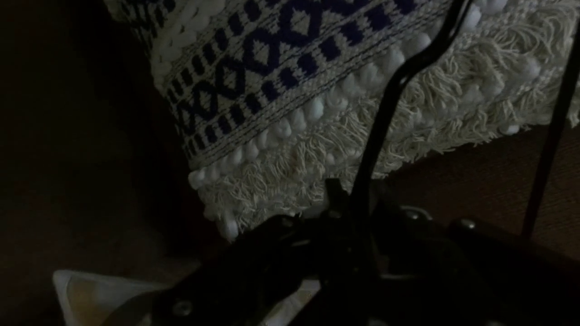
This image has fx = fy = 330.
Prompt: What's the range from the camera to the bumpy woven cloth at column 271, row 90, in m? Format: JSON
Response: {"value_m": 0.299}

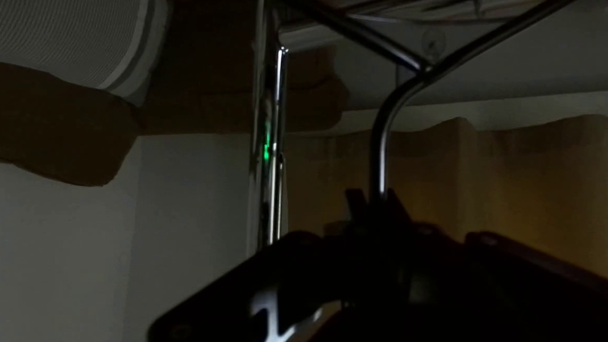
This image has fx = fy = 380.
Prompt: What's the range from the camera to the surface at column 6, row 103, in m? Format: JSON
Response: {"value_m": 0.859}

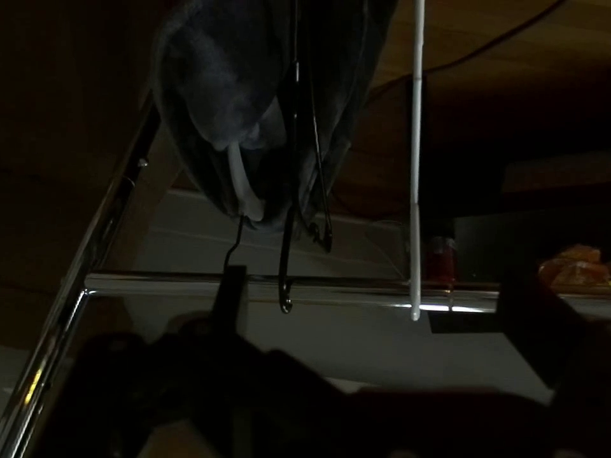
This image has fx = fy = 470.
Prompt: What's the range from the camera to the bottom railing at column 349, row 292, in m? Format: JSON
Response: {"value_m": 0.356}

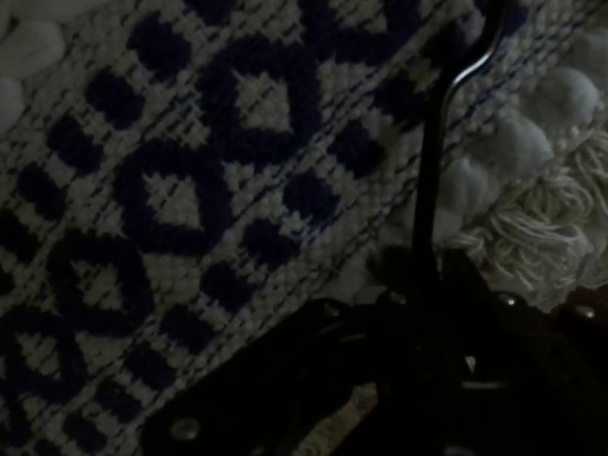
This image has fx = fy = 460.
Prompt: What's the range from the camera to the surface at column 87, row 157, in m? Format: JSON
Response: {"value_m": 0.160}

